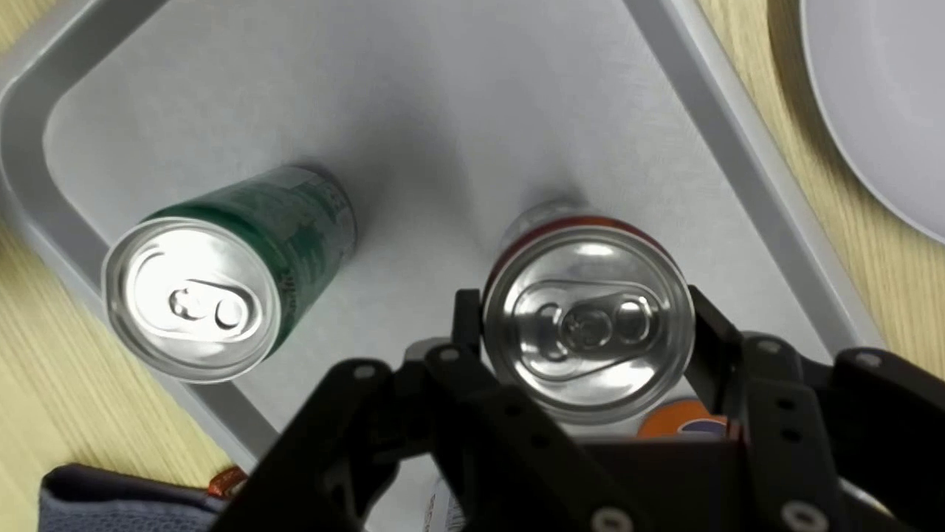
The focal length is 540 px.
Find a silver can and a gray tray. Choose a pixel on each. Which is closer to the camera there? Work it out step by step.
Silver can: pixel (588, 312), depth ≈ 14.6 cm
Gray tray: pixel (474, 108), depth ≈ 24.3 cm
Compare the depths: 14.6 < 24.3
Closer to the camera: silver can
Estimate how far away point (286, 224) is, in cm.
18.1
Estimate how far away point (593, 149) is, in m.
0.246
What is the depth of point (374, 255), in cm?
26.5
